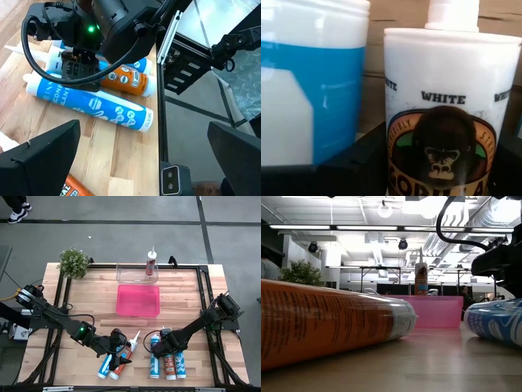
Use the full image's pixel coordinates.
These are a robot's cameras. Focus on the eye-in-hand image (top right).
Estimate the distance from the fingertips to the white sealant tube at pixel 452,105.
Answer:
That's about 55 mm.
